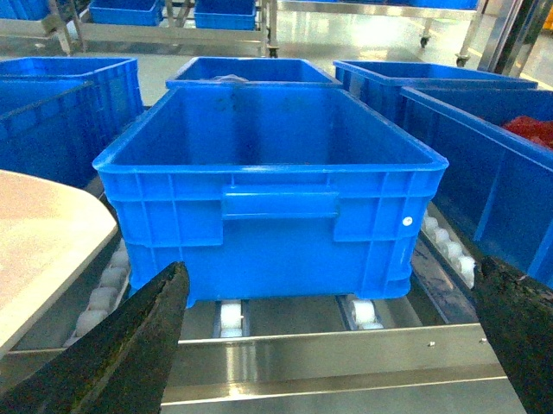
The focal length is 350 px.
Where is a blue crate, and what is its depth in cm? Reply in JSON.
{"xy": [285, 191], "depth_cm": 30.0}
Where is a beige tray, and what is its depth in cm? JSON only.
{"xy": [56, 228], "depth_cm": 30.0}
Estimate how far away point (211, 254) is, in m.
0.339
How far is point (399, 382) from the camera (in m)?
0.370
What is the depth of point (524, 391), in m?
0.081
